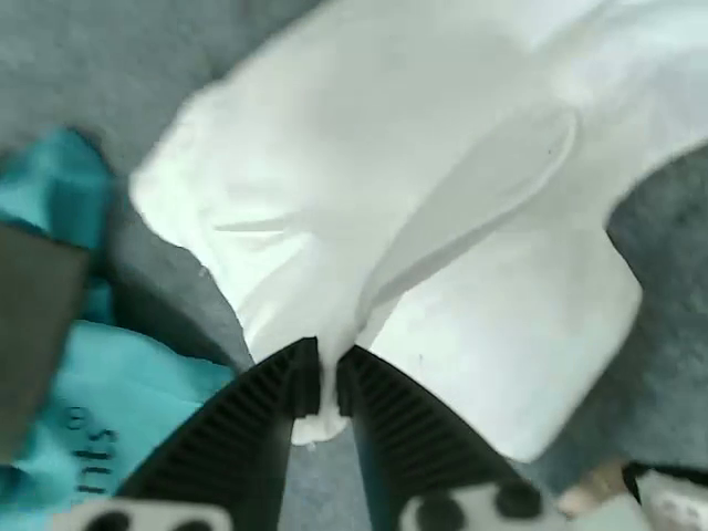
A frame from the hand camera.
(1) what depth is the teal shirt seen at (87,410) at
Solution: About 24.0 centimetres.
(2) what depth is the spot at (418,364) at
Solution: About 22.8 centimetres.
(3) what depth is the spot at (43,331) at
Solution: About 22.2 centimetres.
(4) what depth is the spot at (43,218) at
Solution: About 22.0 centimetres.
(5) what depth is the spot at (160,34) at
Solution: About 24.2 centimetres.
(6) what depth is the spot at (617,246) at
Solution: About 22.0 centimetres.
